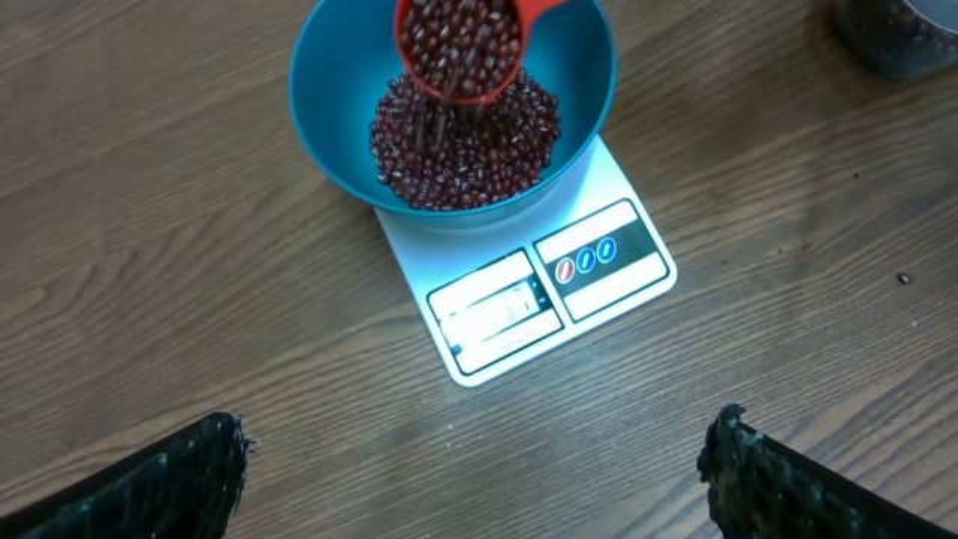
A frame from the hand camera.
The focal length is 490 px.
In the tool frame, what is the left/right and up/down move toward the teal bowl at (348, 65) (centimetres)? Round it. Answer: Move 8 cm to the left and 6 cm up.
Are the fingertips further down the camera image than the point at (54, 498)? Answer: No.
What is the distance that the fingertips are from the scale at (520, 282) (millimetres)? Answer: Approximately 205 mm.
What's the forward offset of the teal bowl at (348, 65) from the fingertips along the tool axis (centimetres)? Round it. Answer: Approximately 24 cm.
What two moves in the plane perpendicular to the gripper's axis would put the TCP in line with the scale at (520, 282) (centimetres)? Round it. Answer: To center the scale at (520, 282) on the tool axis, the gripper moves 2 cm to the right and 6 cm down.
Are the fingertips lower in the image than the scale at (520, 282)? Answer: Yes.
